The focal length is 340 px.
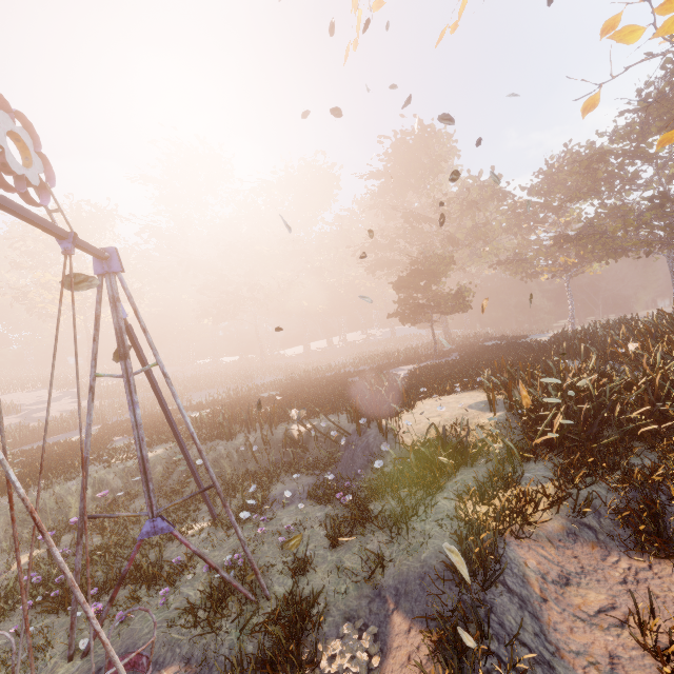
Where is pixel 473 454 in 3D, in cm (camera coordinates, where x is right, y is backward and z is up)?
(364, -898, -313)

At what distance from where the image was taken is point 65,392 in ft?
143

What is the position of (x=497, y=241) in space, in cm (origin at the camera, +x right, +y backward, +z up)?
(2104, -4416, 1249)

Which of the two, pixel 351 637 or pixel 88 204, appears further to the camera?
pixel 88 204

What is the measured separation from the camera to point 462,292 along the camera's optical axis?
88.5ft

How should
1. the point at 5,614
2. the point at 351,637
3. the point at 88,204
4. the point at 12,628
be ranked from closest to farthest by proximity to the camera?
the point at 351,637 → the point at 12,628 → the point at 5,614 → the point at 88,204

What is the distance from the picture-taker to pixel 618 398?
862 centimetres

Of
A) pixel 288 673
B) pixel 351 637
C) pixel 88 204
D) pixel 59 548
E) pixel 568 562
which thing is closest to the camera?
pixel 288 673

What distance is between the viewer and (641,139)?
25.9 metres

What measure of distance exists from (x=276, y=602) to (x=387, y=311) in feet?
248

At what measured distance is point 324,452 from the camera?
39.4 ft

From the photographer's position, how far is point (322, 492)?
953cm

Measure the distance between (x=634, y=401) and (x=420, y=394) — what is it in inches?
270

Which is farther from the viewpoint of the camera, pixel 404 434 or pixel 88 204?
pixel 88 204

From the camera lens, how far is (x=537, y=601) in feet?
14.9

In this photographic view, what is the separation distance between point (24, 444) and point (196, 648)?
2957 centimetres

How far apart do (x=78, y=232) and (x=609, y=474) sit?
62.3 meters

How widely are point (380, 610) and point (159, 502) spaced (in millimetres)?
9024

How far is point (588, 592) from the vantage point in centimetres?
483

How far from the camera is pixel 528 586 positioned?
4695 millimetres

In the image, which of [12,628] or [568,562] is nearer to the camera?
[568,562]

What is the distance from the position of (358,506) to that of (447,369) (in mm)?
13631

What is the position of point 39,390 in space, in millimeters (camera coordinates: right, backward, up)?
(-40499, -45875, -7240)
